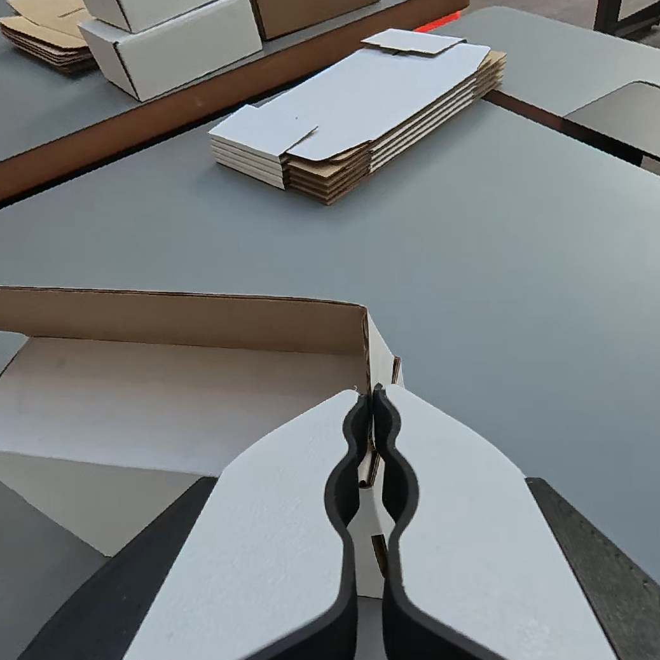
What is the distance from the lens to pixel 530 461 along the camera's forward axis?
246mm

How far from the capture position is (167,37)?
59.5 cm

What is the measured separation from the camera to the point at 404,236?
404 millimetres

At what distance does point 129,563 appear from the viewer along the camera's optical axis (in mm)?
75

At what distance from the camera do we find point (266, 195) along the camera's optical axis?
1.591ft

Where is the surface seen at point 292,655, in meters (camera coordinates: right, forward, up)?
(-0.005, 0.061, -0.043)

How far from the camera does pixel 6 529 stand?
280 mm

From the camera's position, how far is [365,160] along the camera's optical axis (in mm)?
459

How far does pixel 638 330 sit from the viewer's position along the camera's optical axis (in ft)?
0.962

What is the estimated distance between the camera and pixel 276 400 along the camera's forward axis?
0.536ft
